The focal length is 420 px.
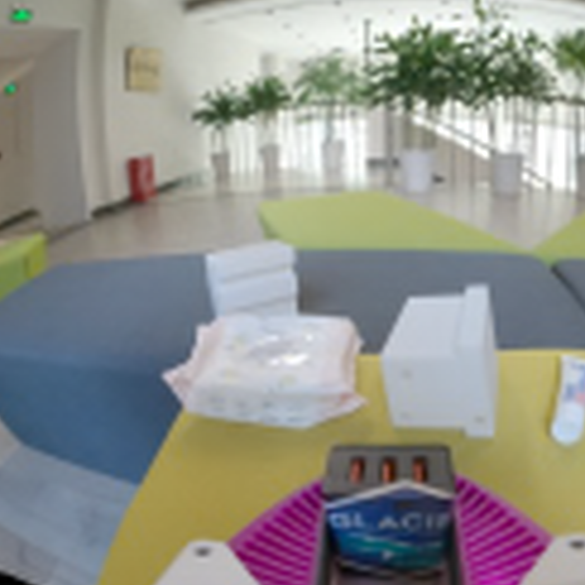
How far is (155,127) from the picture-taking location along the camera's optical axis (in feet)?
16.80

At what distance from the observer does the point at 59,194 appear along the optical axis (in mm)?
4075

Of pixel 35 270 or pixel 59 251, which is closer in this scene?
pixel 35 270

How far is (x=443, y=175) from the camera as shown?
4.66 metres

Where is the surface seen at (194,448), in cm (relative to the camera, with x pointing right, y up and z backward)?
(-8.2, -12.0, -31.1)

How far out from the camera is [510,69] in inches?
119.87

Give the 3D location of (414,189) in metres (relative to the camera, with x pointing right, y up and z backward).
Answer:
(1.142, 1.008, -3.835)

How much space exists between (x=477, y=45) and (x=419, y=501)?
4.04 metres

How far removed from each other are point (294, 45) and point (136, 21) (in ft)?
10.49

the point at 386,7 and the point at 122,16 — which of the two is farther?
the point at 386,7

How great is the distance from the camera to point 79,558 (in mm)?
607

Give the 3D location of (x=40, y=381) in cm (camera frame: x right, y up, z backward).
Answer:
(-48.3, -15.1, -66.2)

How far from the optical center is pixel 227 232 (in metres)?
3.10

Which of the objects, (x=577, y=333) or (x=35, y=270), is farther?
(x=35, y=270)

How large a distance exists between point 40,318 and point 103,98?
4.42m

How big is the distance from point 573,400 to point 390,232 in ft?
2.64

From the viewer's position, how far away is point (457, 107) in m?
3.64

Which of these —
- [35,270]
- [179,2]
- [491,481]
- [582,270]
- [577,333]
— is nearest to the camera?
[491,481]

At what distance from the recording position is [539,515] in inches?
7.71

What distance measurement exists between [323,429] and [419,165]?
384.6cm

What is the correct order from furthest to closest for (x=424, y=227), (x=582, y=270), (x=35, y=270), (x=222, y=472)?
(x=35, y=270), (x=424, y=227), (x=582, y=270), (x=222, y=472)

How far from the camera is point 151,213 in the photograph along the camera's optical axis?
4.30 m

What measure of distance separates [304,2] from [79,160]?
3.98 m
